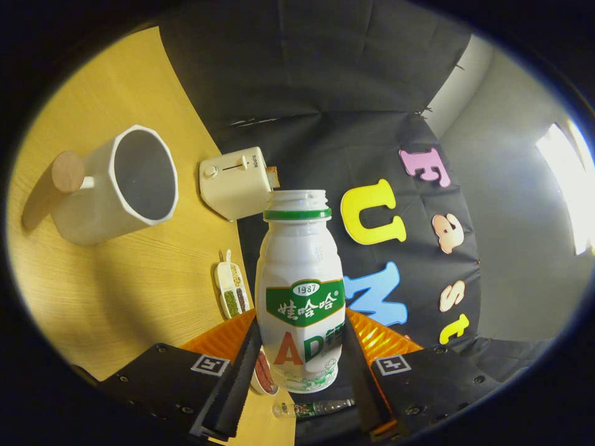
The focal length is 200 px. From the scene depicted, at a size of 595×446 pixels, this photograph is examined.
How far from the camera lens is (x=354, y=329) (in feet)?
0.344

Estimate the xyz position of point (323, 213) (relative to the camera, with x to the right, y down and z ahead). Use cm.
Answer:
(1.4, -0.6, 10.8)

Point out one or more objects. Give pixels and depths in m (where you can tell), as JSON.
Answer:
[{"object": "cup", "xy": [116, 186]}, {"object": "bottle", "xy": [299, 290], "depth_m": 0.098}]

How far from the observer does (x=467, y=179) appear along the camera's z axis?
1921 millimetres

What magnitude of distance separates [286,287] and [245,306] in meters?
0.471

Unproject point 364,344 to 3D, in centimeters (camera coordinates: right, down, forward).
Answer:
(3.5, 7.5, 8.6)

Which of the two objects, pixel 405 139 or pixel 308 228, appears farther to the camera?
pixel 405 139

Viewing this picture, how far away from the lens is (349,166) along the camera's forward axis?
1.050m

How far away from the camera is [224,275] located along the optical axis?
0.460 metres

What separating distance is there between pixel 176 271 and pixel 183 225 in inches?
4.82

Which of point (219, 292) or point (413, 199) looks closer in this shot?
point (219, 292)

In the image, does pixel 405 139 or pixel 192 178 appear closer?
pixel 192 178

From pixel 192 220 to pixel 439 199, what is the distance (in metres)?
1.271

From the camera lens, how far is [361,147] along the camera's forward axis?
1.098 m

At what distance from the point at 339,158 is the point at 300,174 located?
25.2cm

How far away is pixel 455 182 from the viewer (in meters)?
1.086

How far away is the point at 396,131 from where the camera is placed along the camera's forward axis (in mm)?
1180

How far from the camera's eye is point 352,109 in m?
1.143
